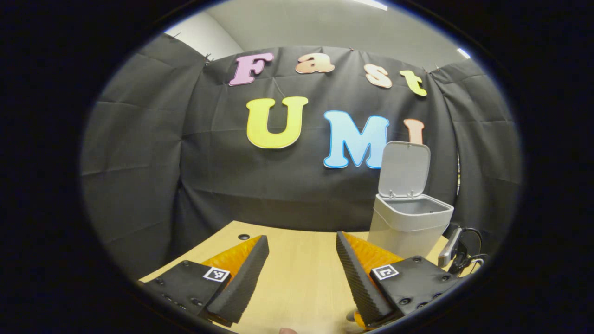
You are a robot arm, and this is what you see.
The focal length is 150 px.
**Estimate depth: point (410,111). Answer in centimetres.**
66.1

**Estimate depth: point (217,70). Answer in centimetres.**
76.1

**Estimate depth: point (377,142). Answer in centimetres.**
68.3

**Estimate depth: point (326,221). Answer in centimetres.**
73.1

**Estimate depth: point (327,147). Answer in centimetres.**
72.2

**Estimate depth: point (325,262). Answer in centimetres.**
45.5

